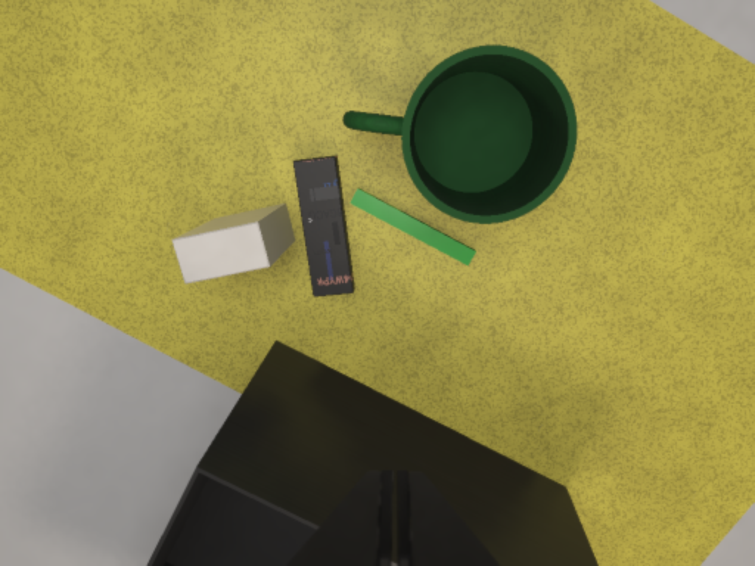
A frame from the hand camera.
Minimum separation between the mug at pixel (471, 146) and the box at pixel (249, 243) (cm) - 6.9 cm
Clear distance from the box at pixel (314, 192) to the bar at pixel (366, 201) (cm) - 0.5 cm
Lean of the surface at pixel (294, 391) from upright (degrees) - 0 degrees
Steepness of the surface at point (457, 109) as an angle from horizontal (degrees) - 0 degrees
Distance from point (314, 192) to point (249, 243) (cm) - 7.3 cm
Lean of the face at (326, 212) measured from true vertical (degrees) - 90 degrees
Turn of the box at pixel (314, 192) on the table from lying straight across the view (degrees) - 83 degrees
